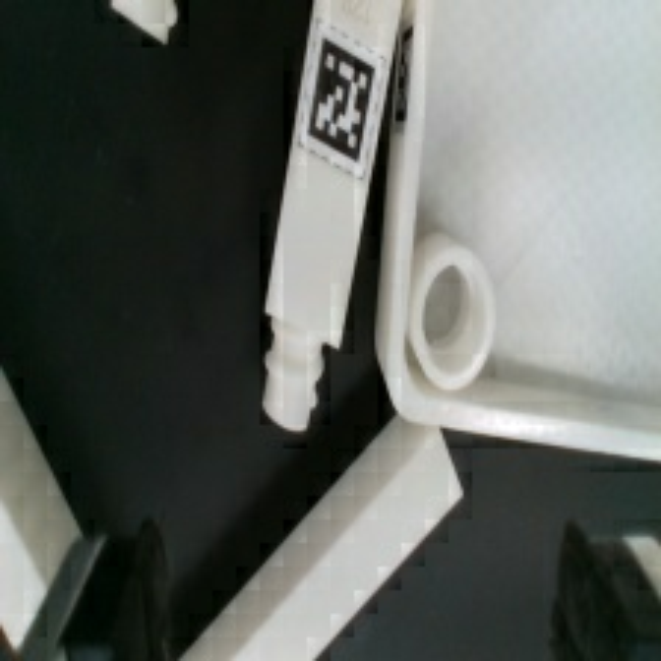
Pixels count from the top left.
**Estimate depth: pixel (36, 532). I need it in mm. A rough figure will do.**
187

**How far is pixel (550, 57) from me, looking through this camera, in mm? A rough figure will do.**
205

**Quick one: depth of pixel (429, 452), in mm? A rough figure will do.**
197

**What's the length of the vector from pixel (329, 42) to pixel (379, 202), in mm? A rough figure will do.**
51

